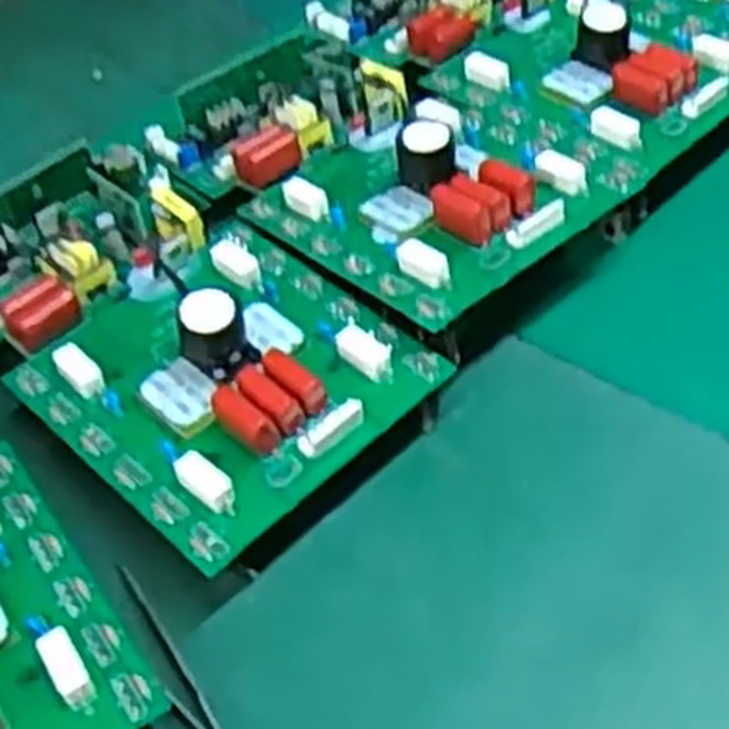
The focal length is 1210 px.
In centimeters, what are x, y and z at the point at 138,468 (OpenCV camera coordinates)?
(-8.4, 3.8, 46.0)

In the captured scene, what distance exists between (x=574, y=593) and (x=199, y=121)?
302mm

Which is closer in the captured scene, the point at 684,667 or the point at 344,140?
the point at 684,667

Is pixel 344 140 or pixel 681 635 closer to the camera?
pixel 681 635

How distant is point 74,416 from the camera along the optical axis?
48.1 cm

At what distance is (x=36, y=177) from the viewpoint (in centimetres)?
55.0

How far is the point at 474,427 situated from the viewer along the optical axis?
492 mm

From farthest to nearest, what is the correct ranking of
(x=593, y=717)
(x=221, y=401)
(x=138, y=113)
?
(x=138, y=113) → (x=221, y=401) → (x=593, y=717)

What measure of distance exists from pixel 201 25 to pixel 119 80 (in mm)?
71

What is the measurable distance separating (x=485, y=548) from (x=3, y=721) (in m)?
0.173

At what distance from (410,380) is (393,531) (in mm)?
58

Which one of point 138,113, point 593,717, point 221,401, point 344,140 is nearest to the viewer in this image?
point 593,717

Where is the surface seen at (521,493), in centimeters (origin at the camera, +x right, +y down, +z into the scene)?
(6.0, 4.8, 46.6)

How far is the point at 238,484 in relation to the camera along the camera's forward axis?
448 millimetres

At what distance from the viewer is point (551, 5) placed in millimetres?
635

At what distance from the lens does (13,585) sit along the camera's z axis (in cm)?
42.7

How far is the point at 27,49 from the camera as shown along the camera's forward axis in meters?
0.727

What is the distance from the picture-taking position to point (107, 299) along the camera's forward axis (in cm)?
52.0

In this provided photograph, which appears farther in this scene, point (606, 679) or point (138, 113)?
point (138, 113)

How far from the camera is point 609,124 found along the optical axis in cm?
55.3

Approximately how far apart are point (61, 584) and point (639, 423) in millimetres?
228

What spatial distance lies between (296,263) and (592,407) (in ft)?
0.458

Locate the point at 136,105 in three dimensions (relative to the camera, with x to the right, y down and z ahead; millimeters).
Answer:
(-126, -143, 664)
